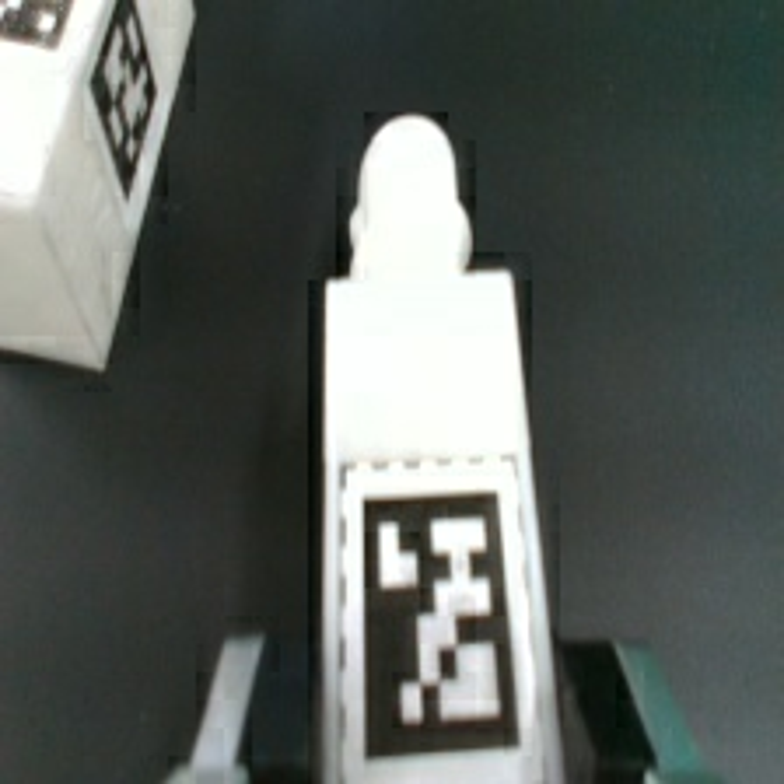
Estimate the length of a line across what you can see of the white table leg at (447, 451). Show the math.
Physical size ≈ 3.1 cm
Edge pixels: (323, 451), (530, 451)
Size in pixels = 530 - 323 = 207 px
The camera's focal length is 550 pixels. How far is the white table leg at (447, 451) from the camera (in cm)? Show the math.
Distance from the camera = focal length × physical size / size in pixels = 550 × 3.1 / 207 = 8.2 cm
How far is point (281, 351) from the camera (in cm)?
12.1
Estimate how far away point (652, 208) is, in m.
0.139
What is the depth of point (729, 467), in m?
0.119
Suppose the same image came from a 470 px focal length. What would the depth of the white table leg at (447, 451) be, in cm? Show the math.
Distance from the camera = focal length × physical size / size in pixels = 470 × 3.1 / 207 = 7.0 cm
